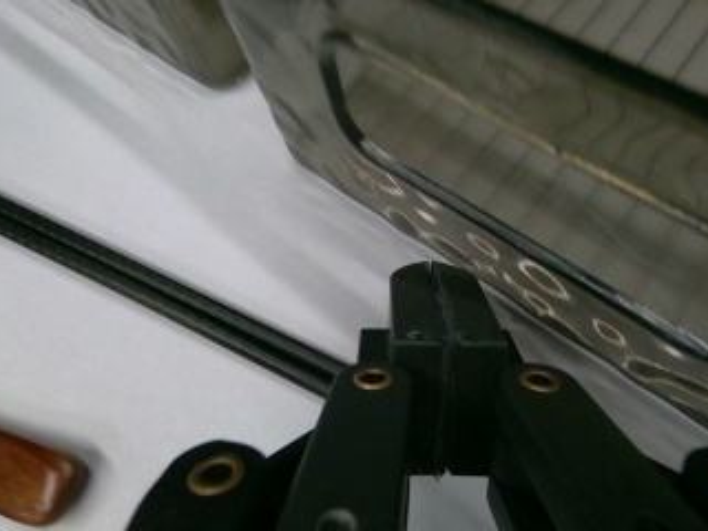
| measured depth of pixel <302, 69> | 9.4 cm |
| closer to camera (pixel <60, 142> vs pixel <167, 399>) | pixel <167, 399> |
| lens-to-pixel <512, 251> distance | 9.2 cm |
